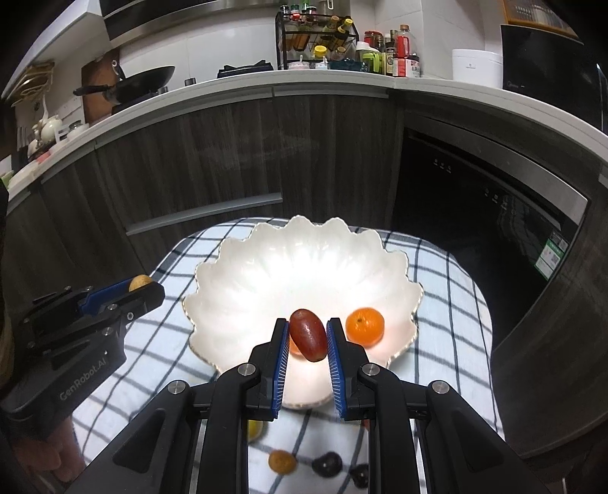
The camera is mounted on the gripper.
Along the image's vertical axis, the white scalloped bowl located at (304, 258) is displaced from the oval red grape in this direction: up.
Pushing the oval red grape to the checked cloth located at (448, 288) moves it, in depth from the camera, farther
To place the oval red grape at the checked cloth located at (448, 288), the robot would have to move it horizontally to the right in the image.
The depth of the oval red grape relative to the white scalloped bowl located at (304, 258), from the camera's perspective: closer.
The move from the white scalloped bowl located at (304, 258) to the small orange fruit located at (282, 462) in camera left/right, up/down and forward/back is 17 millimetres left, 186 millimetres down and 220 millimetres back.
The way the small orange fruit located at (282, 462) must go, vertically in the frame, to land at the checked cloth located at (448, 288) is up.
